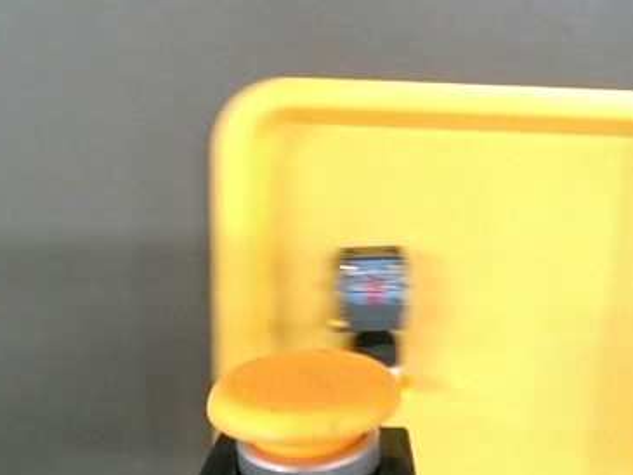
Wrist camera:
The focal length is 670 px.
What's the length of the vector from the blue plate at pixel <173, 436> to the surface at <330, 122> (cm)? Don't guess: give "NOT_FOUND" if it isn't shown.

NOT_FOUND

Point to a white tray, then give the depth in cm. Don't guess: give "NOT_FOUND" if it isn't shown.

NOT_FOUND

